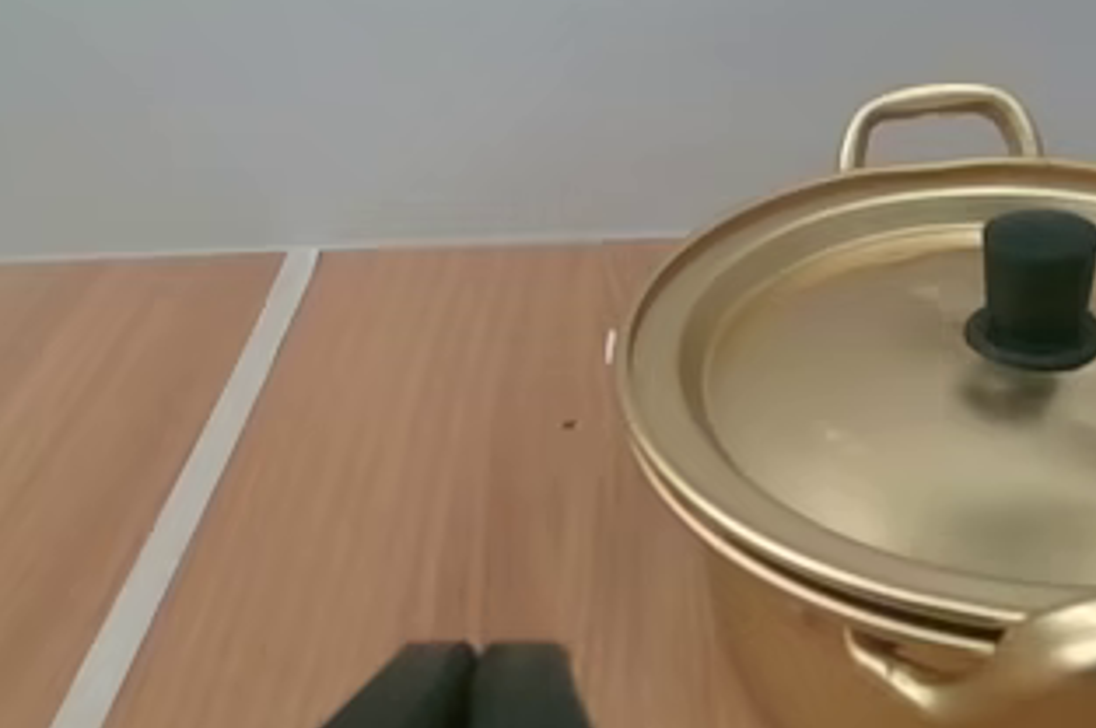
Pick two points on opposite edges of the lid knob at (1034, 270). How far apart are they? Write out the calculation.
True span ≈ 3.1 cm
Edge pixels: (1034, 211), (1034, 369)
Span in the image = 369 − 211 = 158 px
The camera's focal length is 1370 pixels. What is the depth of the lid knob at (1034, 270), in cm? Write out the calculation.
Distance from the camera = focal length × true span / span in the image = 1370 × 3.1 / 158 = 26.9 cm
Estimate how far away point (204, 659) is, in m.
0.323
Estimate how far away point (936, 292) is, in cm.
30.1
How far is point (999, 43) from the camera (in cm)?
45.3
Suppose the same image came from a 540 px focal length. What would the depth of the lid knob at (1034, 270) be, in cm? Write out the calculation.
Distance from the camera = focal length × true span / span in the image = 540 × 3.1 / 158 = 10.6 cm
